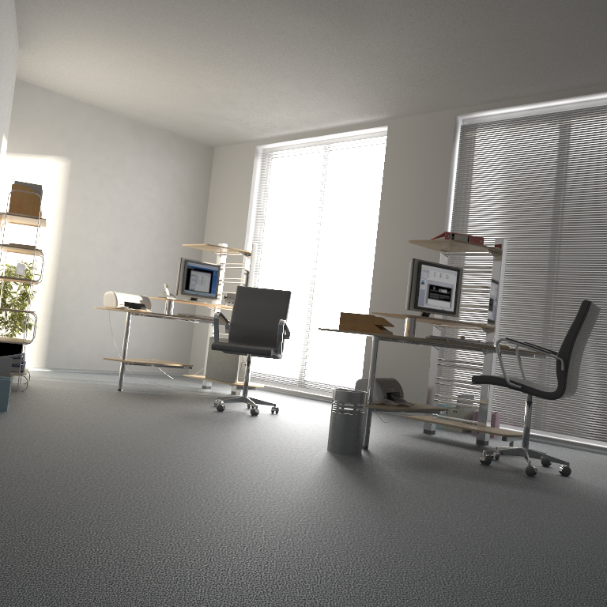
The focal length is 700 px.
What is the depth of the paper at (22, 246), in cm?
587.6
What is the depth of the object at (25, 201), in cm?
573.8
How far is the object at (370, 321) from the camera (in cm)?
462.2
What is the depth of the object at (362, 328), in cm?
461.9
